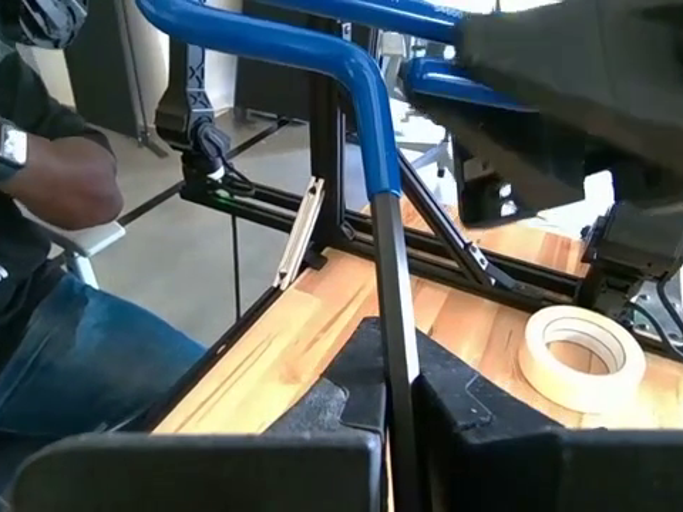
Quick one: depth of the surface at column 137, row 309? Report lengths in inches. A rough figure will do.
Its depth is about 30 inches.
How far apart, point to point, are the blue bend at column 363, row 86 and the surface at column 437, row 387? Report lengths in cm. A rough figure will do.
~7 centimetres
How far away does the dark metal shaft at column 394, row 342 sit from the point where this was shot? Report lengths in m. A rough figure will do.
0.08 metres, roughly.
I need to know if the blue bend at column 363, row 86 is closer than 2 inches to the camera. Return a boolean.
False
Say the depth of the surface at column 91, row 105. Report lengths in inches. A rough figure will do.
That's 117 inches.
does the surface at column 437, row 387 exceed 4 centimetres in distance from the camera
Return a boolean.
True
